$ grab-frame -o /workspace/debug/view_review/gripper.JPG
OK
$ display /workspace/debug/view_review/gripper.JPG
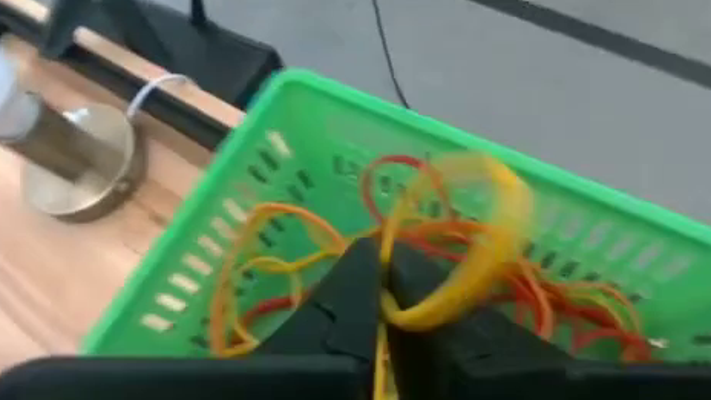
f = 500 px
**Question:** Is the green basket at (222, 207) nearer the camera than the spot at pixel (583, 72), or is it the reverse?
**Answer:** the green basket at (222, 207)

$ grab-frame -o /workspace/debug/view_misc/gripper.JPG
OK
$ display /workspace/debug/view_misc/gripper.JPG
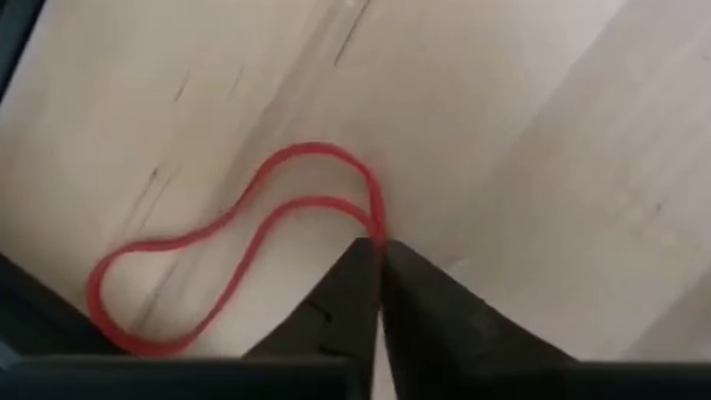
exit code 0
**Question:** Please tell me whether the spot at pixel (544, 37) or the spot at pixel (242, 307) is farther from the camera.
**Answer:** the spot at pixel (242, 307)

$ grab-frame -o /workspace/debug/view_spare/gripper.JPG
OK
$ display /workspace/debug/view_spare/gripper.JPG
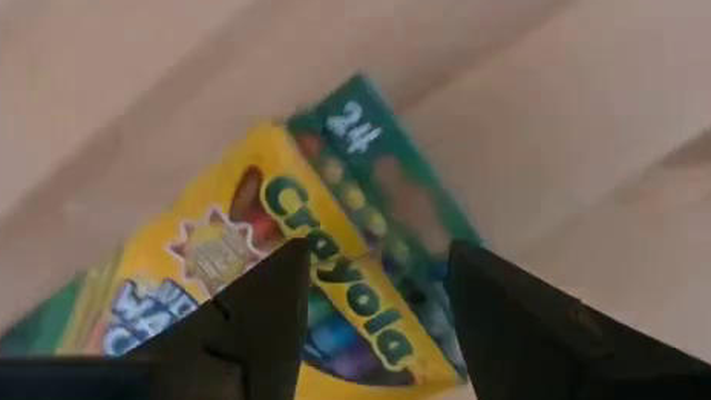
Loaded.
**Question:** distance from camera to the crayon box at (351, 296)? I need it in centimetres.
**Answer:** about 11.2 centimetres

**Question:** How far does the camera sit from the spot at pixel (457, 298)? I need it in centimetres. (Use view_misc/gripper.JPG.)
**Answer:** about 7.8 centimetres

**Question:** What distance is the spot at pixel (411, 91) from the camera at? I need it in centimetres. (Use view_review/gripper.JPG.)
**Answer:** about 136.6 centimetres

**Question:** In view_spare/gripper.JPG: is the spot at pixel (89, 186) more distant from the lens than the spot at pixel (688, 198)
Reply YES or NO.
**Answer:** YES

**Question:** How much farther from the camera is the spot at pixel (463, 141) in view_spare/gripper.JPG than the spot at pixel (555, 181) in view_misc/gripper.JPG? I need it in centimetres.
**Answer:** 3.2 centimetres

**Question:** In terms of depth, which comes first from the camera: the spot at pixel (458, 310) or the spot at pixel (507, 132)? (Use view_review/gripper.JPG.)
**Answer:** the spot at pixel (458, 310)

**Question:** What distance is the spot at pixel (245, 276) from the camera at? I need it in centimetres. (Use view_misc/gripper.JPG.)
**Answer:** about 11.2 centimetres

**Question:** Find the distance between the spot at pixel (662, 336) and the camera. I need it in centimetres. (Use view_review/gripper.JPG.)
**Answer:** about 15.1 centimetres

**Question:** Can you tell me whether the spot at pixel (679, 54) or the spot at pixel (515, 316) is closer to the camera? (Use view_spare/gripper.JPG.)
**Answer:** the spot at pixel (515, 316)

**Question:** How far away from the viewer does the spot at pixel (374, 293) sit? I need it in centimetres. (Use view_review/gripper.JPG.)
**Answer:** about 7.9 centimetres

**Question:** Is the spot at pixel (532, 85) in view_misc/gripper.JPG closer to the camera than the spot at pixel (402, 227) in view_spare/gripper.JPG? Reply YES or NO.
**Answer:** YES

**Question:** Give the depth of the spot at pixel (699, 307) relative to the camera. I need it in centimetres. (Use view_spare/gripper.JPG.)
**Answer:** about 12.8 centimetres

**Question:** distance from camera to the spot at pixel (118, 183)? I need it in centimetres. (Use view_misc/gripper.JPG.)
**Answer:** about 11.1 centimetres

